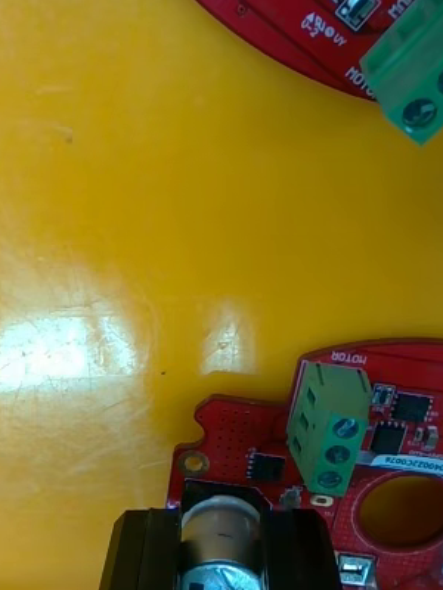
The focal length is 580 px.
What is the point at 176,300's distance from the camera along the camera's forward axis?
0.320 ft

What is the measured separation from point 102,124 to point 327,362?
0.054m

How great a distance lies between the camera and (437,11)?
6.1 cm

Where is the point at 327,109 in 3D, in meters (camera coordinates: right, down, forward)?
(0.015, -0.026, 0.079)

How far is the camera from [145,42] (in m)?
0.074

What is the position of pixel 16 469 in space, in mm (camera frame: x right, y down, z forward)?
(-42, 36, 122)

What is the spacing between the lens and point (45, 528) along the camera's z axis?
0.434ft

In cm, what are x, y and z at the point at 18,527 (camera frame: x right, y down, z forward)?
(-4.5, 5.2, 13.2)

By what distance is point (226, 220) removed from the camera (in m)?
0.089

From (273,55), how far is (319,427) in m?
0.057

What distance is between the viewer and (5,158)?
8.4cm

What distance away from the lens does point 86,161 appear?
0.084 meters

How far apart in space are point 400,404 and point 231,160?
0.175ft

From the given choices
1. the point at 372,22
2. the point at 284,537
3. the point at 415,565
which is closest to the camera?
the point at 372,22

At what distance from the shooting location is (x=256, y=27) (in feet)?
0.231

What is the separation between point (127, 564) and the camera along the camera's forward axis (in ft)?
0.301

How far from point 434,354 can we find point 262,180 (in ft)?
0.141

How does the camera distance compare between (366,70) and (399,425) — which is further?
(399,425)

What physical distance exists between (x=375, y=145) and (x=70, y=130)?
4.4cm

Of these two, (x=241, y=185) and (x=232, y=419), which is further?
(x=232, y=419)

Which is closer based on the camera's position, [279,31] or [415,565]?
[279,31]

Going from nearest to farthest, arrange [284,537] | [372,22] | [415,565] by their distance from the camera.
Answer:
[372,22] → [284,537] → [415,565]

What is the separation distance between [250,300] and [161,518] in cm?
4.0
